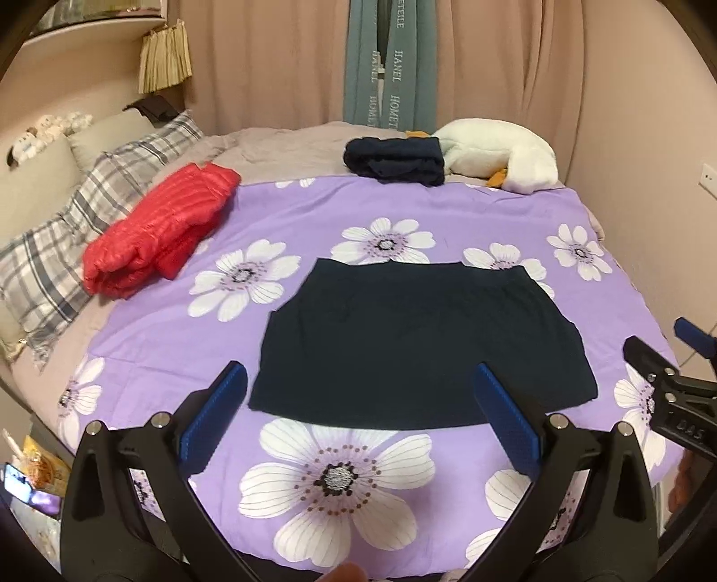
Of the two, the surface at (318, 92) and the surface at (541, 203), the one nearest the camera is the surface at (541, 203).
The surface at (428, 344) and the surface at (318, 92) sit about 1.366 metres from each other.
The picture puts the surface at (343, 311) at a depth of 0.475 metres.
